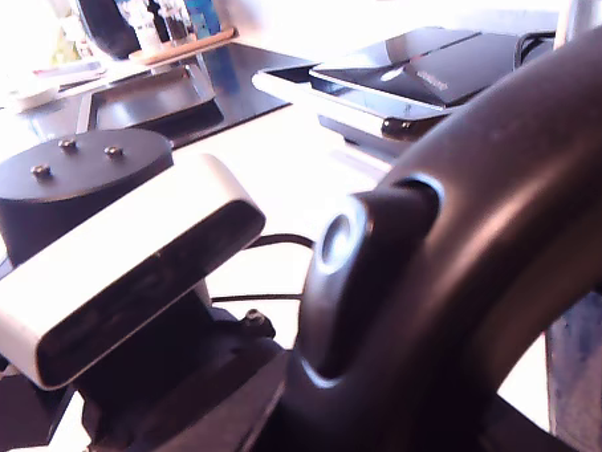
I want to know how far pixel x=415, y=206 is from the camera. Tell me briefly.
Seen from the camera, pixel x=415, y=206 lies at a depth of 8.0 centimetres.
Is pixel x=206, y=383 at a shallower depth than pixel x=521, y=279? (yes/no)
no
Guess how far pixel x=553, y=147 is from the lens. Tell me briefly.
Pixel x=553, y=147 lies at roughly 7.6 centimetres from the camera.
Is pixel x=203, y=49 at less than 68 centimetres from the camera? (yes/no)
no
